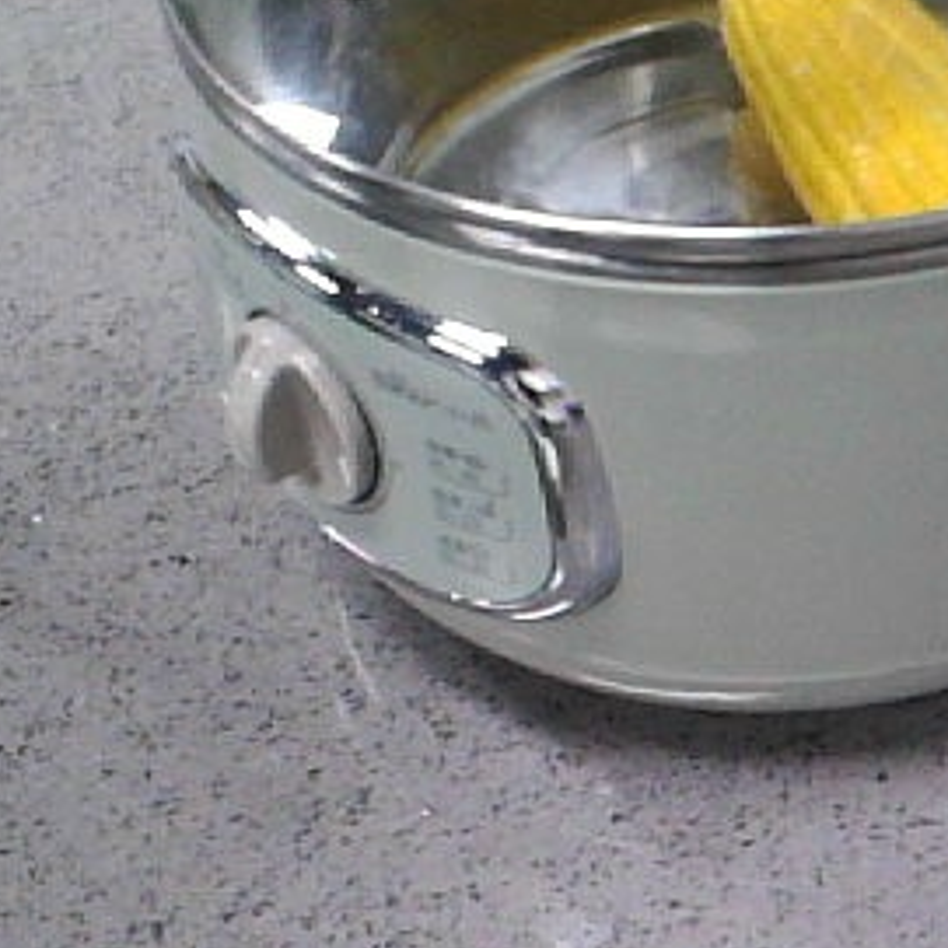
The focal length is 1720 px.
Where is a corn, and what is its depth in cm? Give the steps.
Position in the image: (883, 124)
Edges: (780, 164), (931, 19)
Span in pixels = √((931 - 780)² + (164 - 19)²) = 209 px
Real span ≈ 4.8 cm
Distance = focal length × real span / span in pixels = 1720 × 4.8 / 209 = 39.5 cm
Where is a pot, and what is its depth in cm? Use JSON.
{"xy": [687, 442], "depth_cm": 29.3}
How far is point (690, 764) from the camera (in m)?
0.373
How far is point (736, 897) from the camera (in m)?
0.352
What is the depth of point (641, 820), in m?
0.365
